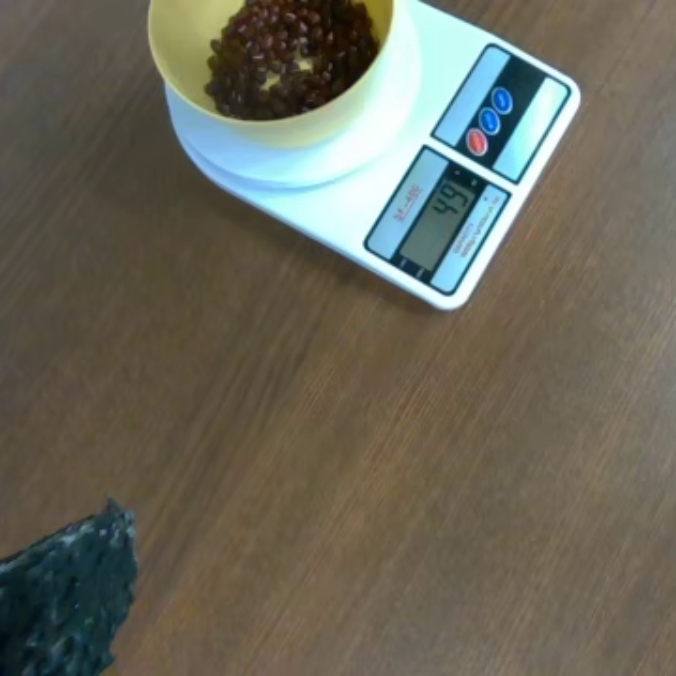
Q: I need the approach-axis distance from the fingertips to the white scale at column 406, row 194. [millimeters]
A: Something like 261 millimeters.
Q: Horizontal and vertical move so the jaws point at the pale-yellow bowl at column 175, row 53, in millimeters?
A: Shift 124 millimeters to the left and 67 millimeters up.
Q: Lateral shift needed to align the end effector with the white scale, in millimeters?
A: It comes to 10 millimeters to the left.
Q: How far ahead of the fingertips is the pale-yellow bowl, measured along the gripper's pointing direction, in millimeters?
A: 262 millimeters in the pointing direction.
